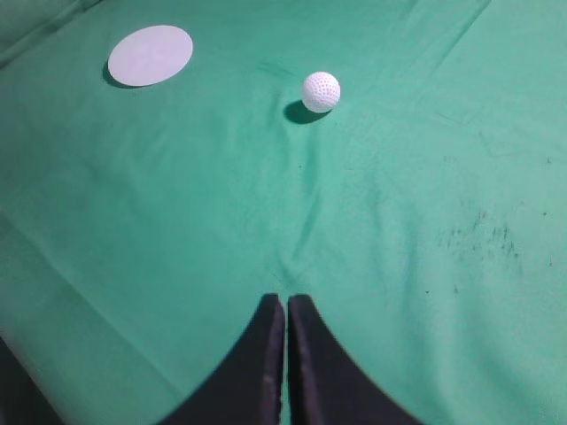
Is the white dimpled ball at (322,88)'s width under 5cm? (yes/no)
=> Yes
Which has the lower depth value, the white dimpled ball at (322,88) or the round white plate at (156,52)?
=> That would be the white dimpled ball.
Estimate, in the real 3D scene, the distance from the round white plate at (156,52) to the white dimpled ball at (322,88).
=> The distance is about 29.5cm.
